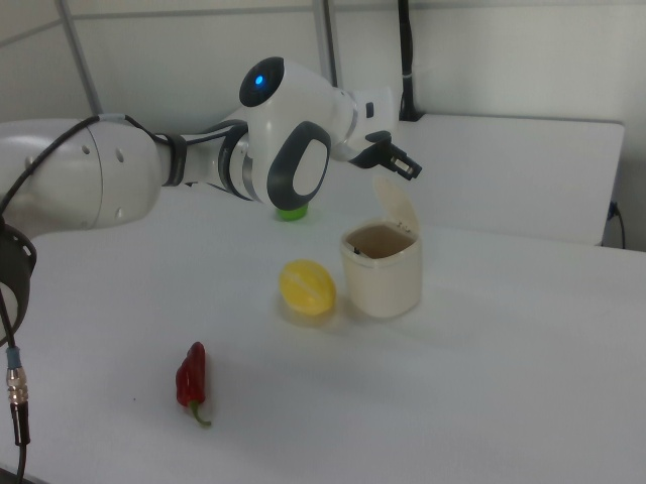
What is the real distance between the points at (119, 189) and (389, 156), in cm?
42.4
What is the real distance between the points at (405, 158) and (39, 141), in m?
0.55
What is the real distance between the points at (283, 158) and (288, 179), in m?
0.03
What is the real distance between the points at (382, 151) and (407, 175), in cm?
5.7
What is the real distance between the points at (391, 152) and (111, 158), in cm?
43.1
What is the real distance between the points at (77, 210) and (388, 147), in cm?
45.3
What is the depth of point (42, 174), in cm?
53.2
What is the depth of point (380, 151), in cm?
86.0
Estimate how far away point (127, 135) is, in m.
0.59
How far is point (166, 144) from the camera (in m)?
0.73
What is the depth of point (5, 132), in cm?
53.0
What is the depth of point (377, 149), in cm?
85.4
